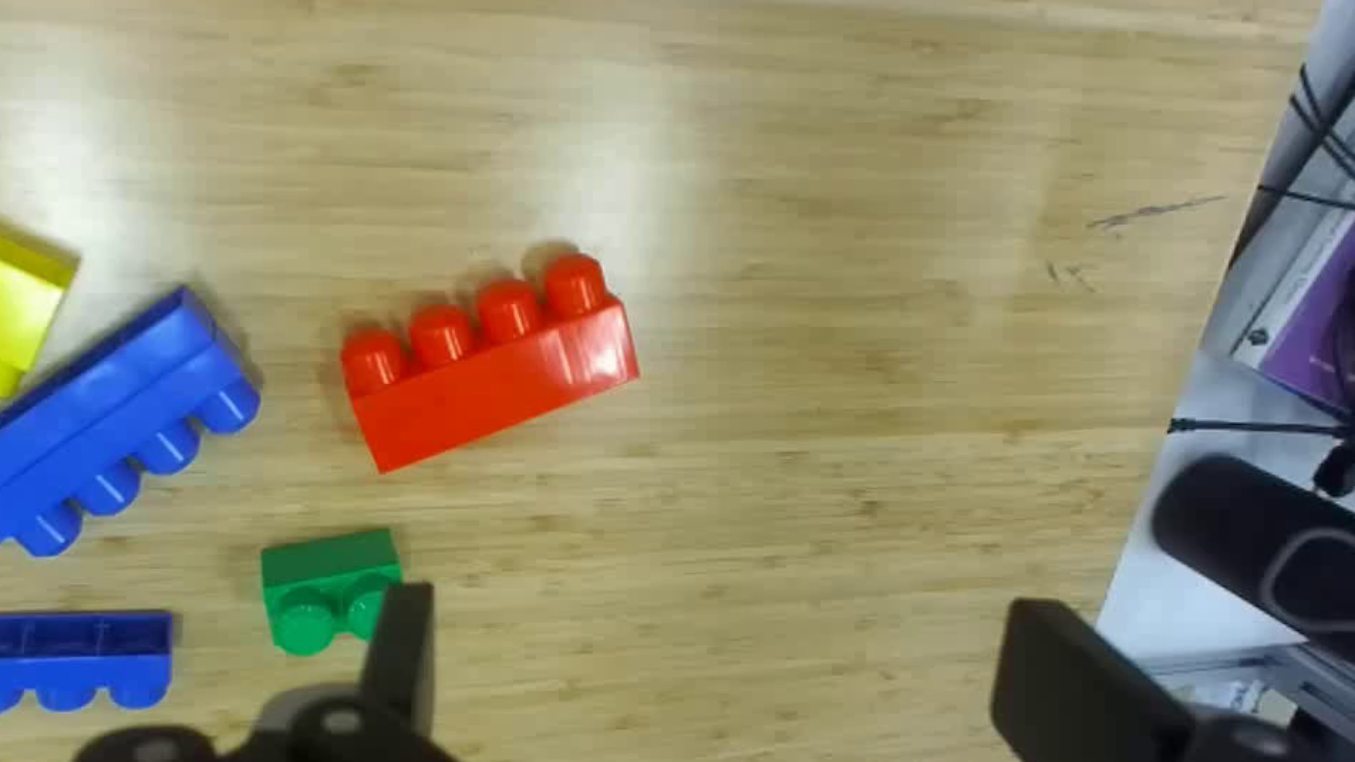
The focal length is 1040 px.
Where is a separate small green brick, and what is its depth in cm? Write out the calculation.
Location: (326, 563)
Opposite edges: (264, 605), (400, 582)
Apparent span = √((400 − 264)² + (605 − 582)²) = 138 px
Physical span ≈ 6.2 cm
Distance = focal length × physical span / apparent span = 1040 × 6.2 / 138 = 46.7 cm
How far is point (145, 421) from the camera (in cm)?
42.7
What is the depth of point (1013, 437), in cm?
60.4
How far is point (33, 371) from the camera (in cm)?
43.8
